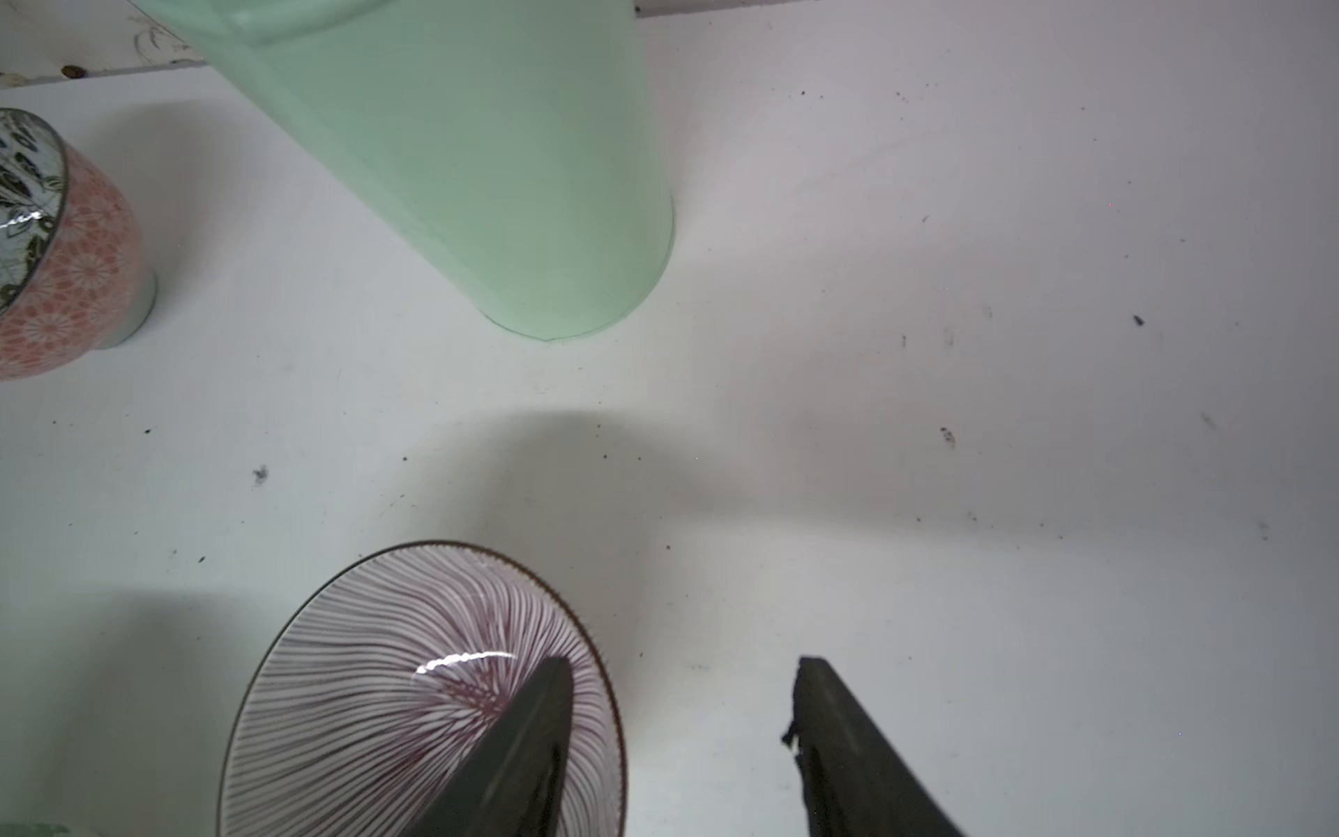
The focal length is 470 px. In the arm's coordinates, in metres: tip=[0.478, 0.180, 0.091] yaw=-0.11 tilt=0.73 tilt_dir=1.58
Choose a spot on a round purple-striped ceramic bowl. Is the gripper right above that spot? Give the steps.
Round purple-striped ceramic bowl: pixel (397, 664)
Where the gripper would land: (700, 622)
Error right in the image ≈ -0.106 m
Error up in the image ≈ -0.013 m
Image right, in the arm's axes = (cos(yaw), sin(yaw)) = (cos(-0.11), sin(-0.11)) = (0.994, -0.110)
Image up, in the arm's axes = (-sin(yaw), cos(yaw)) = (0.110, 0.994)
Move = error right × image right + error up × image up = -0.106 × (0.994, -0.110) + (-0.013) × (0.110, 0.994) = (-0.107, -0.001) m
Target = tip + move = (0.478, 0.180) + (-0.107, -0.001) = (0.371, 0.179) m
Length of the move = √((-0.107)² + (-0.001)²) = 0.107 m
Lined up (within 0.02 m)? 0.107 ≥ 0.02, so no
